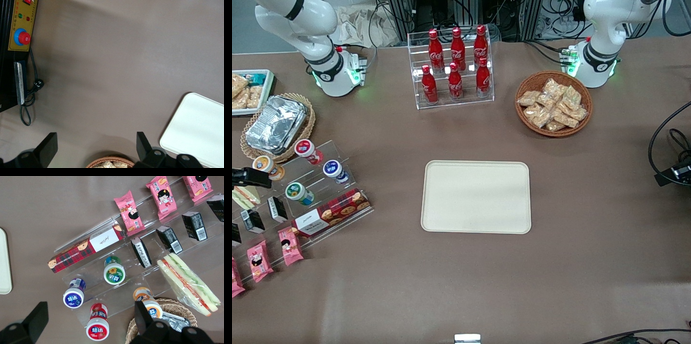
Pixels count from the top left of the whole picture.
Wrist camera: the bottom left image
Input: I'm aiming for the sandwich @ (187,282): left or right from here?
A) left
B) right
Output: B) right
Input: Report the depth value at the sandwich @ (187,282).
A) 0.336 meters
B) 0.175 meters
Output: A) 0.336 meters
